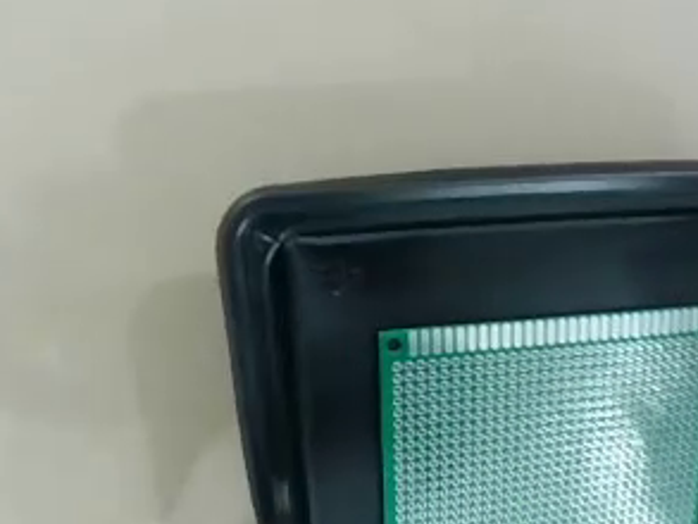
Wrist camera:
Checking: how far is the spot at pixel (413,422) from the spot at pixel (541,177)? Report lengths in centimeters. Close to 6.4 centimeters.
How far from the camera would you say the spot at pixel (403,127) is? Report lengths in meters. 0.169 meters.
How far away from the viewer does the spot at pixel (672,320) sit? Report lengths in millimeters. I'd say 184 millimeters.
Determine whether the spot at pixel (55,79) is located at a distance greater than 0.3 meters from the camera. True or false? false
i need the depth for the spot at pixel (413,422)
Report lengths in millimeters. About 180 millimeters.
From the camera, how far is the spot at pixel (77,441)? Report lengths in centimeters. 17.2 centimeters or so.
